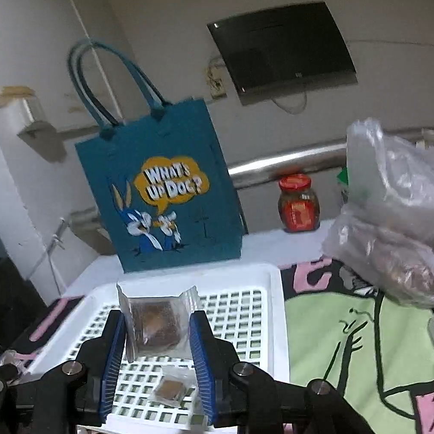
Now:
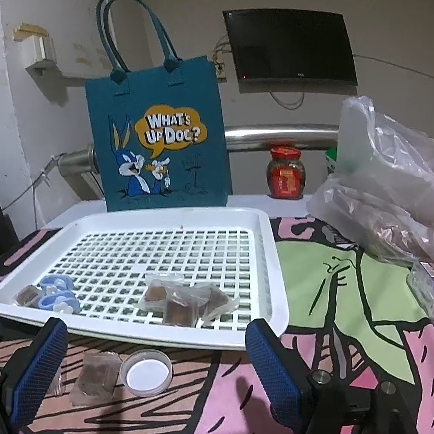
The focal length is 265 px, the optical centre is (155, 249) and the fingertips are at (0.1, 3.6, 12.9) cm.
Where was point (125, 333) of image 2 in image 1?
out of view
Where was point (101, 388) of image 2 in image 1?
out of view
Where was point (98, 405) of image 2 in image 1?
out of view
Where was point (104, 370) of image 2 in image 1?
out of view
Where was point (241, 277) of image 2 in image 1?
[252, 353]
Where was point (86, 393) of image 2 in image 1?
out of view
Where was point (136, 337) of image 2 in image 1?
out of view
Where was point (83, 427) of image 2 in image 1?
out of view
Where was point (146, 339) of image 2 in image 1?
out of view
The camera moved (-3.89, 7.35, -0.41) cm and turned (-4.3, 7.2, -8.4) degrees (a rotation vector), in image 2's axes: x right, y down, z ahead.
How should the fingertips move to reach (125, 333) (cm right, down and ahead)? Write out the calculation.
Same point in image 1: out of view, so can't triangulate
Estimated depth ≈ 19.3 cm
Right of the camera ≈ -2.2 cm
Down from the camera ≈ 6.3 cm
From the fingertips = (right, down, depth) - fingertips = (-2.2, 6.3, 19.3) - (0.1, 3.6, 12.9) = (-2.3, 2.7, 6.4) cm
If I closed now, would that point be between the fingertips? no
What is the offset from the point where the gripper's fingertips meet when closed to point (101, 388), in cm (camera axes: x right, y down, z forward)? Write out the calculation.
Same point in image 1: out of view, so can't triangulate
Estimated depth ≈ 17.1 cm
Right of the camera ≈ -3.9 cm
Down from the camera ≈ 10.1 cm
From the fingertips = (right, down, depth) - fingertips = (-3.9, 10.1, 17.1) - (0.1, 3.6, 12.9) = (-4.0, 6.5, 4.2) cm
If I closed now, would that point be between the fingertips? no
